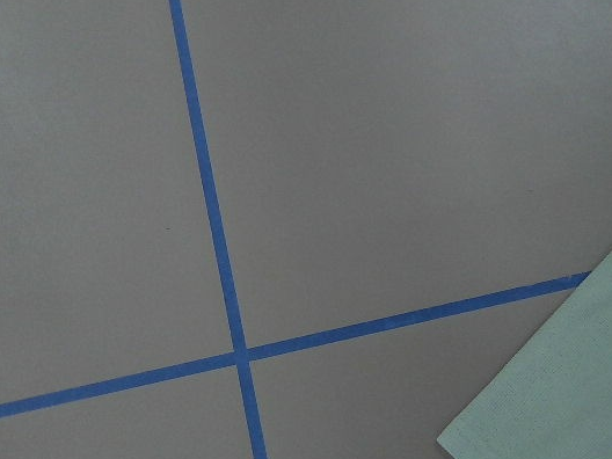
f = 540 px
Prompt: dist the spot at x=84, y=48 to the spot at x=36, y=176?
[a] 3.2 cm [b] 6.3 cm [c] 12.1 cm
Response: c

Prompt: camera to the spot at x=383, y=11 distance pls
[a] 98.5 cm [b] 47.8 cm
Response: b

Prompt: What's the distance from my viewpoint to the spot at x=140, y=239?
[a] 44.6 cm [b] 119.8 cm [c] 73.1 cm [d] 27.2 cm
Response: a

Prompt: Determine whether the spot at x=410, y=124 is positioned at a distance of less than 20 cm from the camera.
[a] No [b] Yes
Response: a

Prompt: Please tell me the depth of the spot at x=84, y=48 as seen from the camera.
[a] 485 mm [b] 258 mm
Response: a

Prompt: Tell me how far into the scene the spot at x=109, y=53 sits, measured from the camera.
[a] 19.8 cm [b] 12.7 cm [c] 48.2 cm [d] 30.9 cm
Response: c

